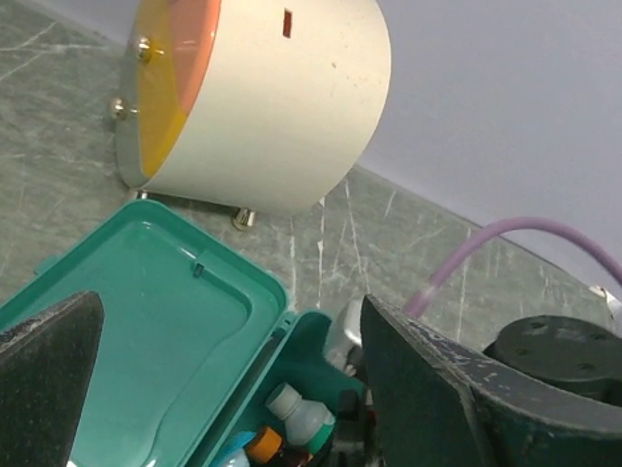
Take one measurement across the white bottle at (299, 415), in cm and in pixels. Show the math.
Real size ~ 3.7 cm
Edge pixels: (287, 437), (308, 400)
Apparent size = sqrt((308 - 287)**2 + (437 - 400)**2) = 43 px
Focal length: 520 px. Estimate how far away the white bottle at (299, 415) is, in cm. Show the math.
Depth = focal length * real size / apparent size = 520 * 3.7 / 43 = 44.7 cm
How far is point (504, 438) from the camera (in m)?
0.06
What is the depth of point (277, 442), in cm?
43.4
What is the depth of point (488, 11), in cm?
57.6
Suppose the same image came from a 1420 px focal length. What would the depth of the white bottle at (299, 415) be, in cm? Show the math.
Depth = focal length * real size / apparent size = 1420 * 3.7 / 43 = 122.2 cm
